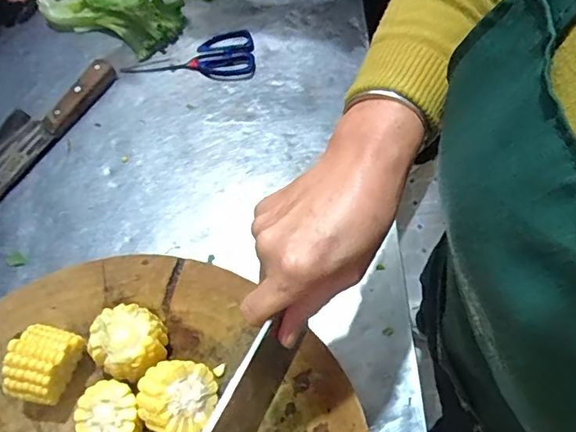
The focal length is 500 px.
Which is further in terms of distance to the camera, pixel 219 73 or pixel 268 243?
pixel 219 73

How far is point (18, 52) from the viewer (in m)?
0.716

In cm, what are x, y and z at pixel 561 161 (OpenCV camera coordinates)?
(10.9, -2.2, 19.8)

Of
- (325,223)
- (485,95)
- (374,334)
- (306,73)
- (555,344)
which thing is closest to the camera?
(555,344)

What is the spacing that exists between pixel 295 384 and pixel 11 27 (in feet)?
2.183

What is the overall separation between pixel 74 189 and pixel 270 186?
0.238 metres

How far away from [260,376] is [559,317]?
0.269 meters

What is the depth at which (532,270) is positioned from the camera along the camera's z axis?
8.35 inches

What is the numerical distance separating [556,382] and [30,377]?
36.0cm

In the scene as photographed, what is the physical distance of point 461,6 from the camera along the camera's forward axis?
32.3cm

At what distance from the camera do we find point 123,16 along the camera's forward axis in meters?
0.699

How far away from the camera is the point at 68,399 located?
0.428 meters

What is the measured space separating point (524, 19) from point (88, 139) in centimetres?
55.8

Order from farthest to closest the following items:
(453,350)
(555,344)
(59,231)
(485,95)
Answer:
(59,231), (453,350), (485,95), (555,344)

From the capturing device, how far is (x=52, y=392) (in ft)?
1.289

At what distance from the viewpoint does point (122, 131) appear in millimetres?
649

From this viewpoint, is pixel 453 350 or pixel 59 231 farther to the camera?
pixel 59 231

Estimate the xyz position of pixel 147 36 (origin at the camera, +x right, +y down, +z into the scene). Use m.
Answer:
(-0.192, -0.245, 0.685)

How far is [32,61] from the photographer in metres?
0.709

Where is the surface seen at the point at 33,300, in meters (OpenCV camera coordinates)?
(-0.230, 0.077, 0.459)

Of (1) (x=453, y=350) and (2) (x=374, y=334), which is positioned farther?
(2) (x=374, y=334)

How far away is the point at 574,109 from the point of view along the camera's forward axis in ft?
0.662

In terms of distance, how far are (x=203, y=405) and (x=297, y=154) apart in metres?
0.327
